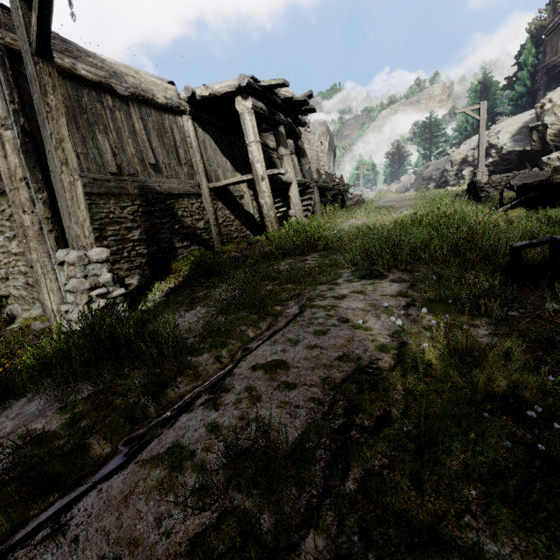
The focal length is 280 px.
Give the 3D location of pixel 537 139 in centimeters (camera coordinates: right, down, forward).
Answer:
(1542, -840, 1675)

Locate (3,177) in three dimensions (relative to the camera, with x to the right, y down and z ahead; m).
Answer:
(-4.64, -1.73, 4.70)

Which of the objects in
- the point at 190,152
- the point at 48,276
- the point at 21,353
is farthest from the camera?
the point at 190,152

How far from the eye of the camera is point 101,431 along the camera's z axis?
2.00m

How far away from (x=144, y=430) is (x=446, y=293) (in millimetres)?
3196

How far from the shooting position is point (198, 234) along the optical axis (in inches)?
344

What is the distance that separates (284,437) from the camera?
5.38 ft

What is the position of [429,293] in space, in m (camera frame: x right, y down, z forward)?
(1.76, 0.16, 3.30)

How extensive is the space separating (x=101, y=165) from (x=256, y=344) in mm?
6030

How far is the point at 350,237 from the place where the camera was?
752cm

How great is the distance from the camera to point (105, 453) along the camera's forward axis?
1.80 meters

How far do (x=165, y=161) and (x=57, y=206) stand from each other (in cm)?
344

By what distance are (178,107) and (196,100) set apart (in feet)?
2.18

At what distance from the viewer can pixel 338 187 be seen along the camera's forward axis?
16656 millimetres

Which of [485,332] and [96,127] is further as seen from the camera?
[96,127]

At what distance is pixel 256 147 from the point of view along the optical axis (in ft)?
27.2

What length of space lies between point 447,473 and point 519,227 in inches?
168

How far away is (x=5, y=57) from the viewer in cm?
482

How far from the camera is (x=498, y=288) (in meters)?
3.06

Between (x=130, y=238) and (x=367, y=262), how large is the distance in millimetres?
5451

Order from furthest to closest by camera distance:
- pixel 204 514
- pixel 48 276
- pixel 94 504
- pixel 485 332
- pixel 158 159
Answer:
pixel 158 159 > pixel 48 276 > pixel 485 332 > pixel 94 504 > pixel 204 514

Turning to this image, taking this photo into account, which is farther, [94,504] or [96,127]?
[96,127]

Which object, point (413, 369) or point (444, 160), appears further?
point (444, 160)
